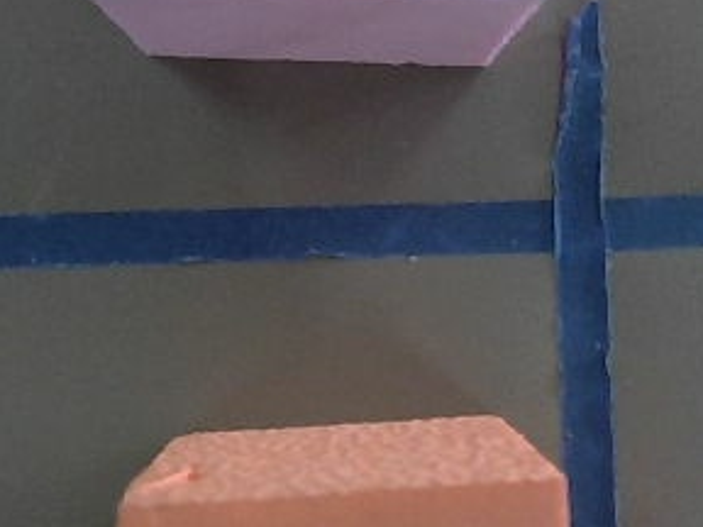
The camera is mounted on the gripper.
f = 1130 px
| the spot at pixel (328, 79) z distance from camera | 20.8 centimeters. |
| the spot at pixel (357, 379) depth | 21.0 centimeters. |
| the spot at pixel (435, 247) distance from the spot at pixel (67, 247) | 6.7 centimeters. |
| nearer item, the spot at pixel (399, 518) vs the spot at pixel (18, 342) | The spot at pixel (399, 518). |
